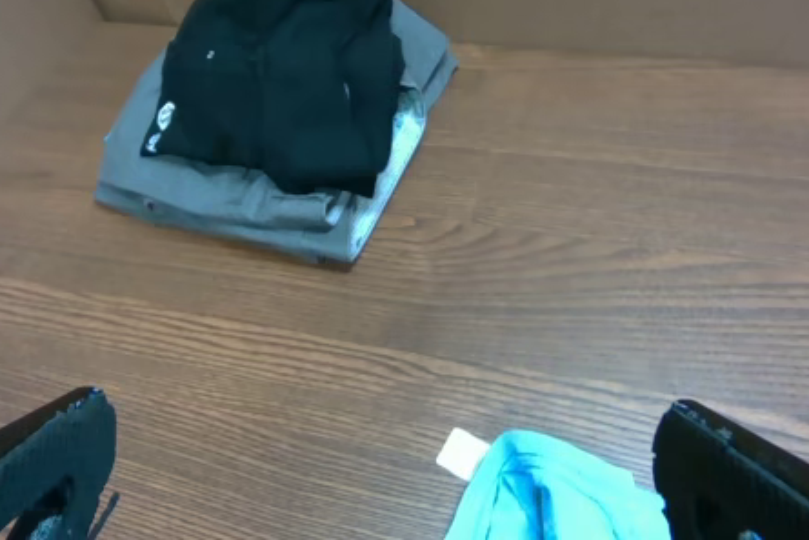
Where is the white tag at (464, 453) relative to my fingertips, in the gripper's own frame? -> right: 4.8 centimeters, down: 22.9 centimeters, forward: 19.9 centimeters
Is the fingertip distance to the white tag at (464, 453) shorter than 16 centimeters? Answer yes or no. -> no
